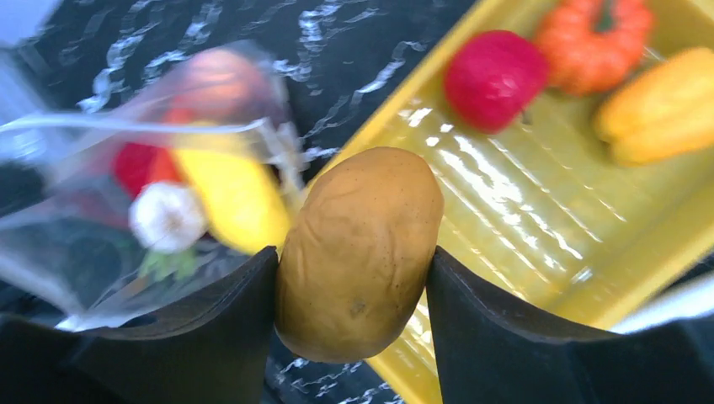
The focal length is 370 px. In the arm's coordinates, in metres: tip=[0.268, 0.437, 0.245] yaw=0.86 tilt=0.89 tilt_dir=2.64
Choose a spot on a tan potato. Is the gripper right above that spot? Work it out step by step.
Tan potato: at (358, 252)
Going straight down, the gripper lands at: (401, 220)
Offset right in the image: about 0.017 m, ignoring height (the point only appears left of the landing spot because of the viewpoint)
Offset up in the image: about 0.004 m
Image right, in the arm's axes = (cos(yaw), sin(yaw)) = (cos(0.86), sin(0.86)) = (0.652, 0.758)
Image up, in the arm's axes = (-sin(yaw), cos(yaw)) = (-0.758, 0.652)
Move = offset right * image right + offset up * image up = 0.017 * (0.652, 0.758) + 0.004 * (-0.758, 0.652) = (0.008, 0.015) m
Goal = tip + move = (0.268, 0.437) + (0.008, 0.015) = (0.276, 0.452) m
Length of the move = sqrt(0.008^2 + 0.015^2) = 0.017 m
Lined up (within 0.02 m)? 0.017 < 0.02, so yes
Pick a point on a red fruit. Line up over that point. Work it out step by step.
Red fruit: at (494, 80)
Going straight down, the gripper lands at: (401, 220)
Offset right in the image: about 0.078 m
Offset up in the image: about 0.108 m
Image right, in the arm's axes = (cos(yaw), sin(yaw)) = (cos(0.86), sin(0.86)) = (0.652, 0.758)
Image up, in the arm's axes = (-sin(yaw), cos(yaw)) = (-0.758, 0.652)
Move = offset right * image right + offset up * image up = 0.078 * (0.652, 0.758) + 0.108 * (-0.758, 0.652) = (-0.031, 0.130) m
Goal = tip + move = (0.268, 0.437) + (-0.031, 0.130) = (0.237, 0.567) m
Length of the move = sqrt((-0.031)^2 + 0.130^2) = 0.134 m
Lined up before moving (within 0.02 m)? 0.134 >= 0.02, so no
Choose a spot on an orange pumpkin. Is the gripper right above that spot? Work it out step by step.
Orange pumpkin: at (594, 38)
Going straight down, the gripper lands at: (401, 220)
Offset right in the image: about 0.152 m
Offset up in the image: about 0.140 m
Image right, in the arm's axes = (cos(yaw), sin(yaw)) = (cos(0.86), sin(0.86)) = (0.652, 0.758)
Image up, in the arm's axes = (-sin(yaw), cos(yaw)) = (-0.758, 0.652)
Move = offset right * image right + offset up * image up = 0.152 * (0.652, 0.758) + 0.140 * (-0.758, 0.652) = (-0.007, 0.206) m
Goal = tip + move = (0.268, 0.437) + (-0.007, 0.206) = (0.261, 0.643) m
Length of the move = sqrt((-0.007)^2 + 0.206^2) = 0.206 m
Lined up (within 0.02 m)? 0.206 >= 0.02, so no
